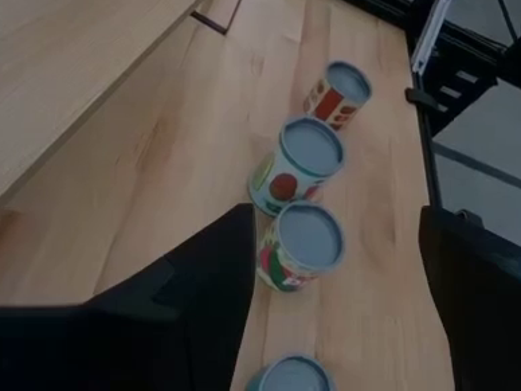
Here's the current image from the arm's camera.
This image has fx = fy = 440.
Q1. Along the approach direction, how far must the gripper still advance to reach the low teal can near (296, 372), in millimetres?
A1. In the pointing direction, the distance still to close between the jaws and the low teal can near (296, 372) is 154 mm.

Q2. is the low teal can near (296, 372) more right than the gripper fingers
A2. No.

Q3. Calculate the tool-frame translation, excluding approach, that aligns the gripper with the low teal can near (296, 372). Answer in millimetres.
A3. The alignment correction needed for the low teal can near (296, 372) in the gripper's frame is 18 mm to the left and 211 mm down.

